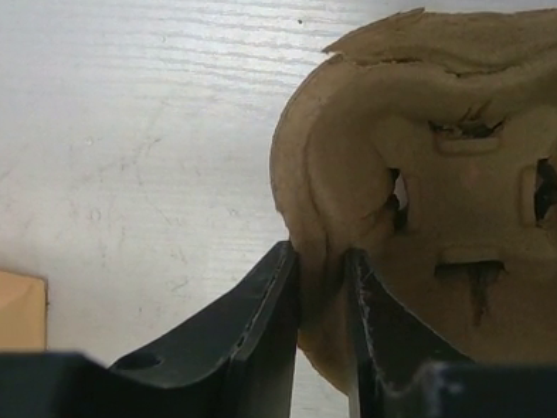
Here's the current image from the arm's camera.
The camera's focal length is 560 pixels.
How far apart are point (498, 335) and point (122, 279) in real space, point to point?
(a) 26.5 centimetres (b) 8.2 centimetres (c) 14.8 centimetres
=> (c) 14.8 centimetres
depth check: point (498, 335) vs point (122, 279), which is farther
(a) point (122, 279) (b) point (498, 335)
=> (a) point (122, 279)
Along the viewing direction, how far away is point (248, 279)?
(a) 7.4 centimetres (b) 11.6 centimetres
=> (b) 11.6 centimetres
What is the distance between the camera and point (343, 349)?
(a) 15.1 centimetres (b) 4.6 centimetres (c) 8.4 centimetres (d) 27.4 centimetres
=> (a) 15.1 centimetres
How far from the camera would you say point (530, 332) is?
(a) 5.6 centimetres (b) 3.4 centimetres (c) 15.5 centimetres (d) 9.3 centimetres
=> (c) 15.5 centimetres
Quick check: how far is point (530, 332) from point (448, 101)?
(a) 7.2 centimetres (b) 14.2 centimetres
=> (a) 7.2 centimetres
